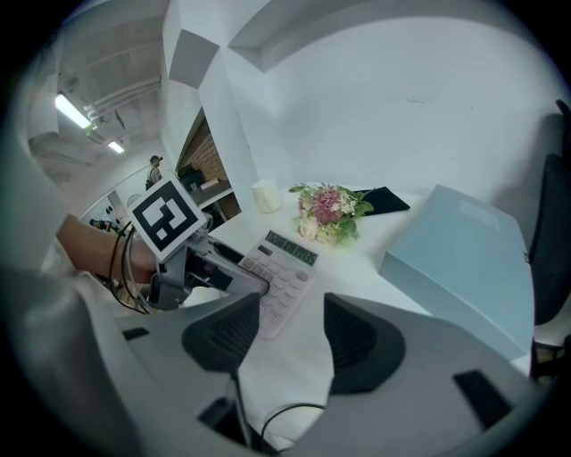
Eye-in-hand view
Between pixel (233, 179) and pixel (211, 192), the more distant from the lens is pixel (211, 192).
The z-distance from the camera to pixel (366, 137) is 39.0 centimeters.
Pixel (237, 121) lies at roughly 47.5 centimeters from the camera.
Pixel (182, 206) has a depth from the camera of 10.9 centimeters.
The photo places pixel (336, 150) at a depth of 48.7 centimeters.
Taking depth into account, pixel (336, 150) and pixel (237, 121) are 44.3 centimeters apart.
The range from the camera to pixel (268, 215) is 43.2 centimeters.
